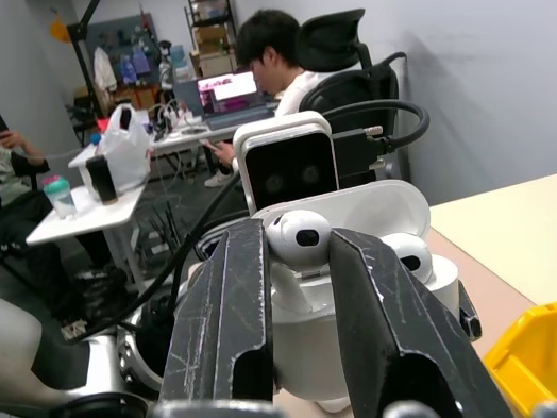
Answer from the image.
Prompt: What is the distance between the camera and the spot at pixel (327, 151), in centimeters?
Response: 19 centimeters

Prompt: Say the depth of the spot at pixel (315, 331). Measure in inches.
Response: 4 inches

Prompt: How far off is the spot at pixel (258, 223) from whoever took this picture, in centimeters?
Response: 9 centimeters

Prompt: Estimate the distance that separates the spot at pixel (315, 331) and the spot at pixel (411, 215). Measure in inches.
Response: 2 inches

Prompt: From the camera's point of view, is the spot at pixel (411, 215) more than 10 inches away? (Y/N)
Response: N

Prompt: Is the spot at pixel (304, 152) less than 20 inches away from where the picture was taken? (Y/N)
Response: Y

